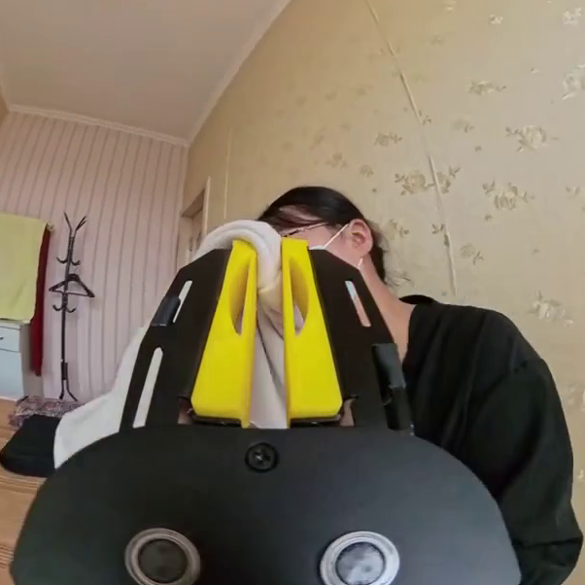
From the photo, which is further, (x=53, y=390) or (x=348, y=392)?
(x=53, y=390)

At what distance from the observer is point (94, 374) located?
7.146 ft

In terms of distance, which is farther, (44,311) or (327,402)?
(44,311)

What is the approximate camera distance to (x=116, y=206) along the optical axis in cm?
233.1

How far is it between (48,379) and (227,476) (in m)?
2.933

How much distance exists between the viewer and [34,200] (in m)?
1.790

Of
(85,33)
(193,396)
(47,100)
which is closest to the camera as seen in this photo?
(193,396)

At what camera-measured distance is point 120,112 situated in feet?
6.861

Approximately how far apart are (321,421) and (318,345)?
2.2 centimetres

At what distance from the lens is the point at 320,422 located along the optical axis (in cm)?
6.8

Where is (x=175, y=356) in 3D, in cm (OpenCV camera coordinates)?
(-3.3, 1.9, 7.3)

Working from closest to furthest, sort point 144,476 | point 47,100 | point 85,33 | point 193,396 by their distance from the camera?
point 144,476
point 193,396
point 85,33
point 47,100

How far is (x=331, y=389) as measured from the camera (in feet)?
0.236

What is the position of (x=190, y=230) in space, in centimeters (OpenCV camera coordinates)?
(-108.4, -63.6, 274.4)

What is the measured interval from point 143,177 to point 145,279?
1111 mm

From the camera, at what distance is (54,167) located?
189.9cm

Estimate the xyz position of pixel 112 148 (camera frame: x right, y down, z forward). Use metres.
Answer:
(-1.953, -1.488, 2.274)

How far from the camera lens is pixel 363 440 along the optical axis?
5.6 cm

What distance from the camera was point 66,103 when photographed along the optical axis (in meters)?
1.751

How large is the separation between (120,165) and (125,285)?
1284 millimetres

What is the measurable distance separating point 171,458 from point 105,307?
2852 mm

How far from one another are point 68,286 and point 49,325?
41.3cm
